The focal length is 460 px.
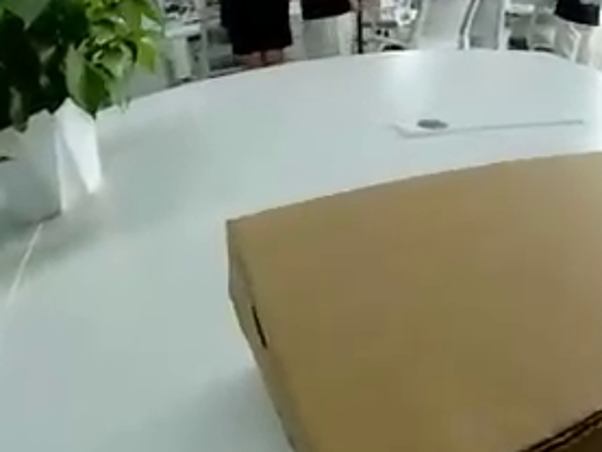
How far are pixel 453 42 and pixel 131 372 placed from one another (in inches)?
109.52

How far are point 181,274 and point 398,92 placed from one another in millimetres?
522

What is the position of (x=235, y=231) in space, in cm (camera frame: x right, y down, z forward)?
(-2.8, 0.2, 19.4)

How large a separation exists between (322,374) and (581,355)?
7.7cm

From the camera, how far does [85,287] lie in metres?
0.363

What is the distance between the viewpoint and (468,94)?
0.702 metres

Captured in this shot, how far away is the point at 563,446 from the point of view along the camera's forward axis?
0.302ft

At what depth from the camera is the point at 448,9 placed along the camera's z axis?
2.426 m

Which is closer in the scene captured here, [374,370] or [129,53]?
[374,370]

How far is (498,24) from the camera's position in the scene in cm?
289.1

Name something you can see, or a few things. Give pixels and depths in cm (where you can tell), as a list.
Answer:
- potted plant (16, 81)
- shut brown cardboard shoe box (516, 331): 12.4 cm

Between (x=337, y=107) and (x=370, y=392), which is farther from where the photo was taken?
(x=337, y=107)

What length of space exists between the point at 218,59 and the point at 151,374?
3.031 metres

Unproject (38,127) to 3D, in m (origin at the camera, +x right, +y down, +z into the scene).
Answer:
(-0.291, -0.124, 0.440)

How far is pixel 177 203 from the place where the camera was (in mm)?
466

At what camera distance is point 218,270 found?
0.348 metres

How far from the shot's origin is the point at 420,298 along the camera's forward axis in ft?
0.463
